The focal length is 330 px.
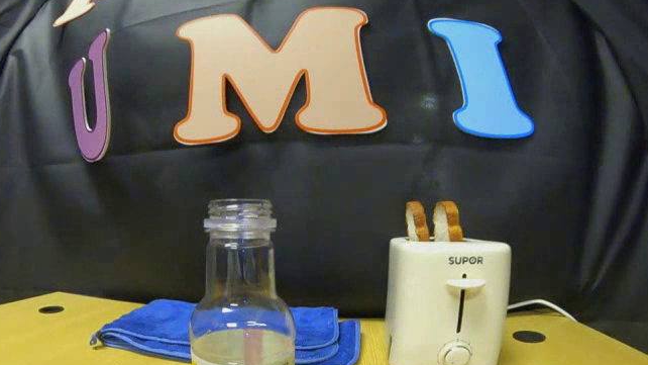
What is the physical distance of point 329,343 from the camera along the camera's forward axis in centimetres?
33.7

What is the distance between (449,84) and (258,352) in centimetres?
56.6

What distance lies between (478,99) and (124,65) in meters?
0.735

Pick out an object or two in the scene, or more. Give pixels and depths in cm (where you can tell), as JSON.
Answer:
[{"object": "white toaster", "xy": [448, 309], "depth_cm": 27.0}, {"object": "uncapped clear water bottle", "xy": [243, 350]}]

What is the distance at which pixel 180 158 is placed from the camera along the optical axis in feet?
1.850

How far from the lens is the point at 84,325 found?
37.7cm

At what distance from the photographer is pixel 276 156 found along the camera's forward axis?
0.546 m

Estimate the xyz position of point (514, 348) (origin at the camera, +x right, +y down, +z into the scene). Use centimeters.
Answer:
(27.5, 23.2, 33.1)

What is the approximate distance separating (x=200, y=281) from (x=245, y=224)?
0.460 meters

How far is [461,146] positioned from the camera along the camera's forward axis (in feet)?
1.707

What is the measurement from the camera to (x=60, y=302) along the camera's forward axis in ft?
1.588

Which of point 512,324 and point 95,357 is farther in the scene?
point 512,324

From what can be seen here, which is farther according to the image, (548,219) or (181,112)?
(181,112)

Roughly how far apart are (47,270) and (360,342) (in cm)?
78.8

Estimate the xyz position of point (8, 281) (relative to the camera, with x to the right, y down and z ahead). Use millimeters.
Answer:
(-960, 279, 583)

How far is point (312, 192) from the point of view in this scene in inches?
21.05

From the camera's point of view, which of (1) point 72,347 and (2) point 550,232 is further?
(2) point 550,232

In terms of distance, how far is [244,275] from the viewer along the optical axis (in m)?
0.152
